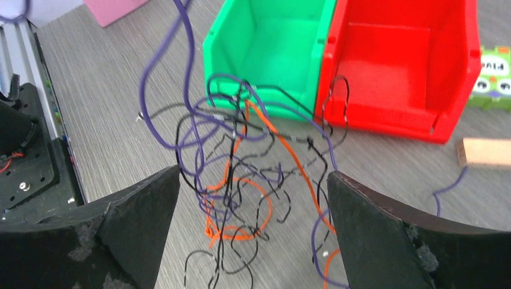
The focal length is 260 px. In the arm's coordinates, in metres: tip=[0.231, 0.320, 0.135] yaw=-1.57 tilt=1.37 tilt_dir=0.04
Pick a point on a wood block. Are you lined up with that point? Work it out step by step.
Wood block: pixel (483, 153)
Going straight down, the gripper lands at: (276, 219)
Offset right in the picture ≈ 0.192 m
Offset up in the picture ≈ 0.049 m
Picture right, in the arm's axes = (cos(yaw), sin(yaw)) = (cos(-1.57), sin(-1.57)) = (0.001, -1.000)
Picture up, in the arm's axes = (-sin(yaw), cos(yaw)) = (1.000, 0.001)
Move = offset right * picture right + offset up * picture up = 0.192 * (0.001, -1.000) + 0.049 * (1.000, 0.001) = (0.049, -0.192) m
New position = tip + move = (0.231, 0.320) + (0.049, -0.192) = (0.280, 0.128) m
Length of the move = sqrt(0.049^2 + (-0.192)^2) = 0.198 m
Lined up (within 0.02 m)? 0.198 >= 0.02, so no
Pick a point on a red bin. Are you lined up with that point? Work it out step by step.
Red bin: pixel (403, 46)
Going straight down, the gripper lands at: (276, 219)
Offset right in the picture ≈ 0.161 m
Offset up in the picture ≈ 0.199 m
Picture right, in the arm's axes = (cos(yaw), sin(yaw)) = (cos(-1.57), sin(-1.57)) = (0.001, -1.000)
Picture up, in the arm's axes = (-sin(yaw), cos(yaw)) = (1.000, 0.001)
Move = offset right * picture right + offset up * picture up = 0.161 * (0.001, -1.000) + 0.199 * (1.000, 0.001) = (0.199, -0.161) m
New position = tip + move = (0.231, 0.320) + (0.199, -0.161) = (0.430, 0.159) m
Length of the move = sqrt(0.199^2 + (-0.161)^2) = 0.256 m
Lined up (within 0.02 m)? 0.256 >= 0.02, so no
